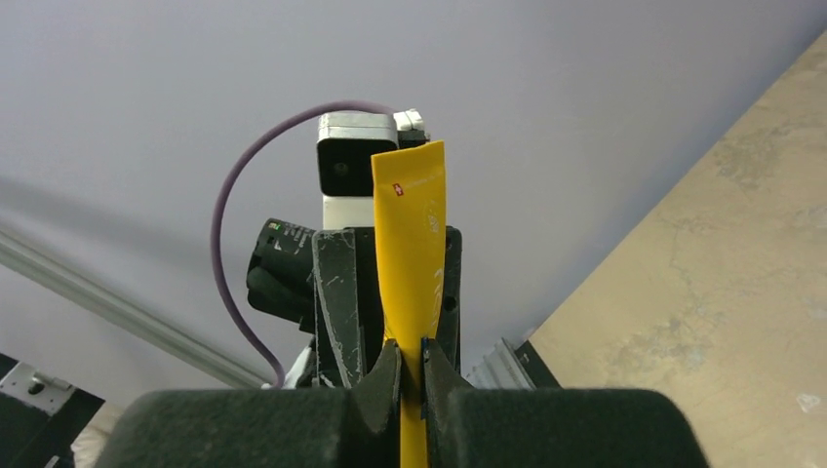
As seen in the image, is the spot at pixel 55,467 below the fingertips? yes
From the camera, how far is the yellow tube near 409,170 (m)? 0.111 m
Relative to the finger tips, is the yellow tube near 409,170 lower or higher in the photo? higher
